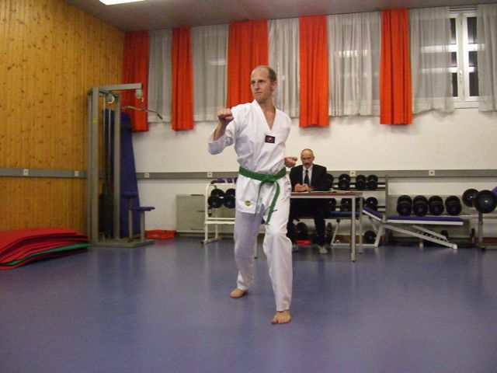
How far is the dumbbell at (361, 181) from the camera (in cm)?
765.0
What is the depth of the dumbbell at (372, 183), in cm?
760.0
